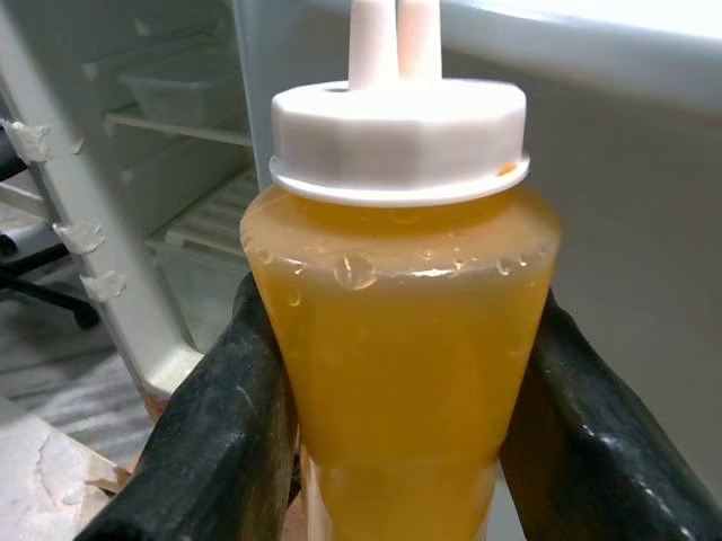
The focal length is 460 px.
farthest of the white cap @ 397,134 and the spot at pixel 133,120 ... the spot at pixel 133,120
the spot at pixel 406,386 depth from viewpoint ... 6.1 cm
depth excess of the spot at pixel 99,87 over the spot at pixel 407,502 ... 44.3 cm
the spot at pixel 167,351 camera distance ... 72.6 cm
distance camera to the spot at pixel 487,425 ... 6.6 cm
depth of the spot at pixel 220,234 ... 60.1 cm
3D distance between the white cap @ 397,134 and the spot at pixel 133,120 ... 54.0 cm
